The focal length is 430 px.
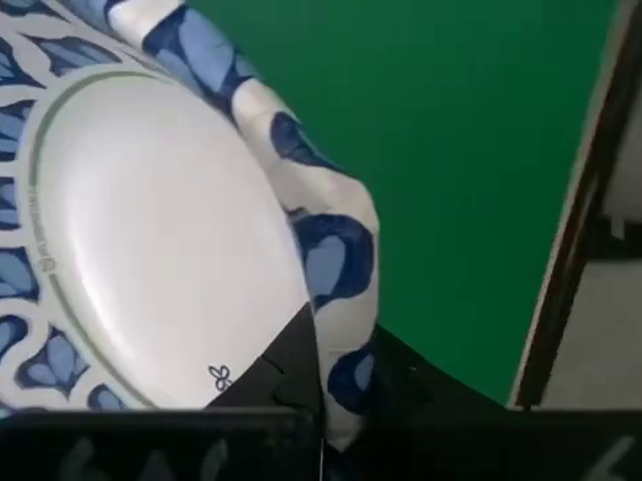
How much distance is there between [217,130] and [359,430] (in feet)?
0.316

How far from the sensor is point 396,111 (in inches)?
9.31

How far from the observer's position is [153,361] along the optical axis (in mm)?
164

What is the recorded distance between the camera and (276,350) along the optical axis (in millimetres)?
76

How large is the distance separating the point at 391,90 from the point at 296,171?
179 millimetres

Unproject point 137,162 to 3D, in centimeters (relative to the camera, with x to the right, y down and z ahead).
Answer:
(-6.5, -2.8, 14.8)

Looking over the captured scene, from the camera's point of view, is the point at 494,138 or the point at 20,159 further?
the point at 494,138

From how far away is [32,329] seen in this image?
0.161 metres

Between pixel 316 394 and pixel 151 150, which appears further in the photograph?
pixel 151 150

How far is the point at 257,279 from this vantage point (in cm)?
14.1

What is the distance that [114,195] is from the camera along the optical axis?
0.156 m

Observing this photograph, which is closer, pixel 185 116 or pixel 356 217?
pixel 356 217

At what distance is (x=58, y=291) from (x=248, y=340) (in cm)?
8.5

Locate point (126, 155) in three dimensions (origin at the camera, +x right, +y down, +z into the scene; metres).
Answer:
(-0.069, -0.030, 0.148)

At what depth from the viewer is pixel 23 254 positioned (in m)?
0.162

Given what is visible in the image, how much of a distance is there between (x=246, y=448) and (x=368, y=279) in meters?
0.044

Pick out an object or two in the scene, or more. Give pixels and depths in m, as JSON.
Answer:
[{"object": "blue-patterned bowl", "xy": [125, 229], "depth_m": 0.158}]

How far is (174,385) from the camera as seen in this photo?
161 millimetres
